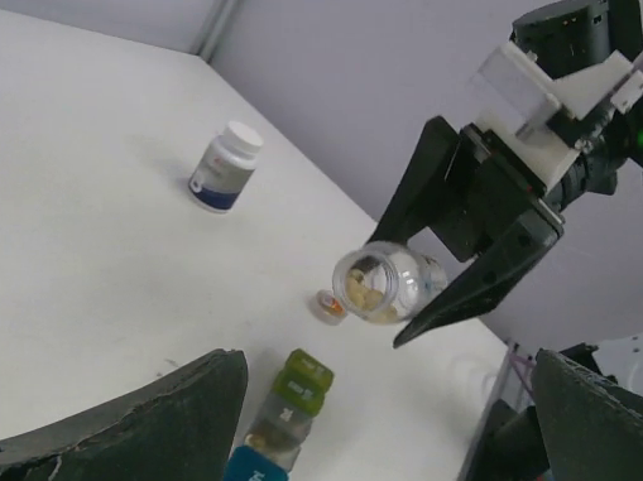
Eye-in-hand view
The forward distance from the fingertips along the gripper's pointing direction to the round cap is thirty-five centimetres.
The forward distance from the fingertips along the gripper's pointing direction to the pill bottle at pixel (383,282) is ten centimetres.
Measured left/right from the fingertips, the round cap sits fourteen centimetres left.
